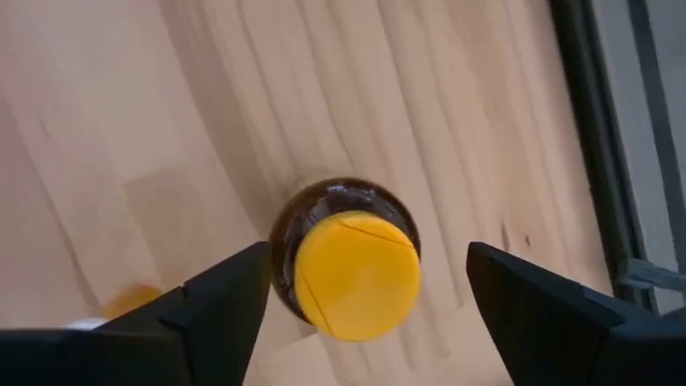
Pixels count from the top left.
- does the gripper's pointing line pass within 2.1 cm of the yellow cap located at (x=356, y=258)
(yes/no)
- Yes.
